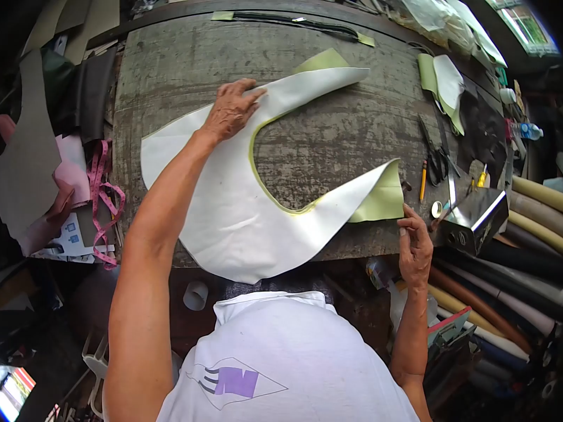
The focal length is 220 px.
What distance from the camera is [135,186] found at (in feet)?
1.375

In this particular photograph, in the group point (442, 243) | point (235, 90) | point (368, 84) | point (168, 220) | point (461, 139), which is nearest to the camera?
point (168, 220)

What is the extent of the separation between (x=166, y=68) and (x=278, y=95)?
0.905 ft

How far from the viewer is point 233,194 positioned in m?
0.460

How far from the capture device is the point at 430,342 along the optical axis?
2.714ft

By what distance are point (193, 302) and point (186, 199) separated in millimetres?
1119

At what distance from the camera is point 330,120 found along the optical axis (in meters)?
0.461

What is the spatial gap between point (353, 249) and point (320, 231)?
0.135 m

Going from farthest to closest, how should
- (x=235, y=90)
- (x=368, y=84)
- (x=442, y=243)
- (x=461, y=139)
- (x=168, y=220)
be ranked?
(x=442, y=243) > (x=461, y=139) > (x=368, y=84) > (x=235, y=90) > (x=168, y=220)

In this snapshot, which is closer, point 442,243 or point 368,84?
point 368,84

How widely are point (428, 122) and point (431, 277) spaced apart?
1.517 m

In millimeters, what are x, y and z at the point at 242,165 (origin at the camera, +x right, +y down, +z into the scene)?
(-83, -97, 450)

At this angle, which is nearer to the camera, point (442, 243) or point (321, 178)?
point (321, 178)

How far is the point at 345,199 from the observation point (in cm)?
46.9

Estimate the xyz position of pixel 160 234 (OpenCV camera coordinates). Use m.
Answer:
(-0.160, 0.030, 0.254)

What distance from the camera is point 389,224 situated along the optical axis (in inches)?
21.35

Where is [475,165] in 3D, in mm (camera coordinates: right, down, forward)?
(736, -185, 558)

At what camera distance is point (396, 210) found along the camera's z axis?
1.648ft

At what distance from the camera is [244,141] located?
438mm

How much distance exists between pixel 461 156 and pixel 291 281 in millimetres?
704

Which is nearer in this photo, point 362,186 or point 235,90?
point 235,90

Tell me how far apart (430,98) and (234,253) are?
71.6 cm

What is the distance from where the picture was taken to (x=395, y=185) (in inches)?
19.99
